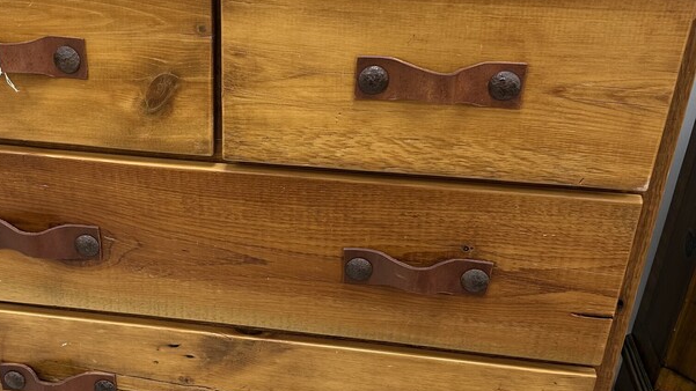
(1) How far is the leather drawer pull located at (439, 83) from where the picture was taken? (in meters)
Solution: It's about 1.331 meters away.
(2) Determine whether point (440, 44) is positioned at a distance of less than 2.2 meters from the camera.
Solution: yes
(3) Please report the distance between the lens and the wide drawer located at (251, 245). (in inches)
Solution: Roughly 58.2 inches from the viewpoint.
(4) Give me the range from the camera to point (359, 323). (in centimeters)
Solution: Maybe 150.7 centimeters.
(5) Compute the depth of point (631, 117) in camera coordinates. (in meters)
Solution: It's roughly 1.329 meters from the lens.
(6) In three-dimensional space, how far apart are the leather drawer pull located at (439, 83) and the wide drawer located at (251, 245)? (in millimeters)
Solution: Roughly 303 millimeters.
